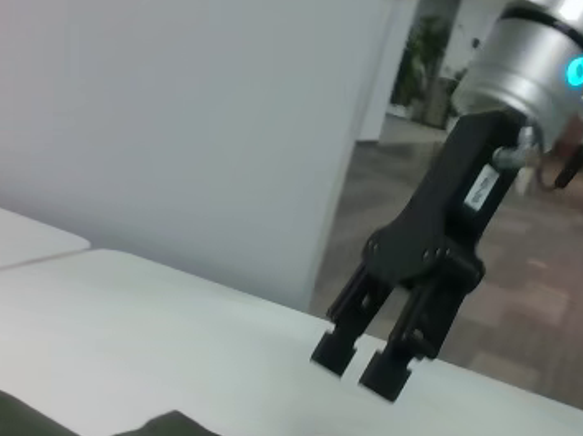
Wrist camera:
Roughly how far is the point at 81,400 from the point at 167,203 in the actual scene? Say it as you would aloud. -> sixteen inches
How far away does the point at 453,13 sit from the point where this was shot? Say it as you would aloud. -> two hundred fifty-three inches
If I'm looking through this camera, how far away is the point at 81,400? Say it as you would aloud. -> twenty-three inches
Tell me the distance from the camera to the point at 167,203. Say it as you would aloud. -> thirty-eight inches
